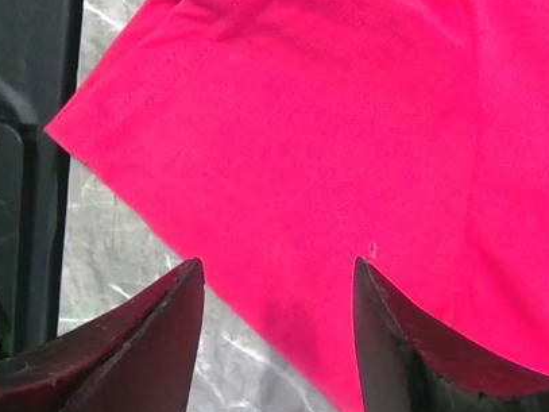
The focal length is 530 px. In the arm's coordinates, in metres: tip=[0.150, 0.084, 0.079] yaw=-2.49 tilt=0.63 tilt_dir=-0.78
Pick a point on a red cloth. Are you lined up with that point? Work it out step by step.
Red cloth: at (482, 119)
Where the gripper would land, going straight down: (299, 209)
Gap right in the image ≈ 0.069 m
Gap up in the image ≈ 0.037 m
Image right, in the arm's axes = (cos(yaw), sin(yaw)) = (cos(-2.49), sin(-2.49)) = (-0.795, -0.606)
Image up, in the arm's axes = (-sin(yaw), cos(yaw)) = (0.606, -0.795)
Move = gap right × image right + gap up × image up = 0.069 × (-0.795, -0.606) + 0.037 × (0.606, -0.795) = (-0.032, -0.071) m
Goal = tip + move = (0.150, 0.084) + (-0.032, -0.071) = (0.118, 0.013) m
Distance to move = √((-0.032)² + (-0.071)²) = 0.078 m
Lined up (within 0.02 m)? 0.078 ≥ 0.02, so no
